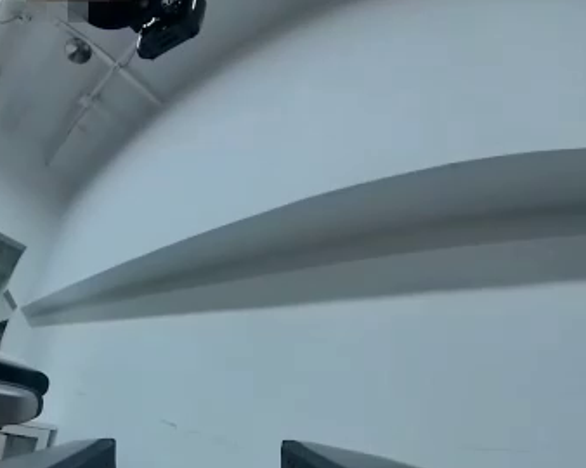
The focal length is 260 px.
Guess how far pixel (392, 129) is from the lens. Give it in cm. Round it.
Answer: Close to 57 cm.
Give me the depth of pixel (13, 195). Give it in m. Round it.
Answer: It's about 1.84 m away.
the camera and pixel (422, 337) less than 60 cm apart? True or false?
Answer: True.
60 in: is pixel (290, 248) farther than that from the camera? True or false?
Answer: False.
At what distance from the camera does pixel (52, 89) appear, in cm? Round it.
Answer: It's roughly 179 cm from the lens.
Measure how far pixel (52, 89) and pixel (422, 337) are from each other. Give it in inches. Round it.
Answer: About 125 in, straight-line.
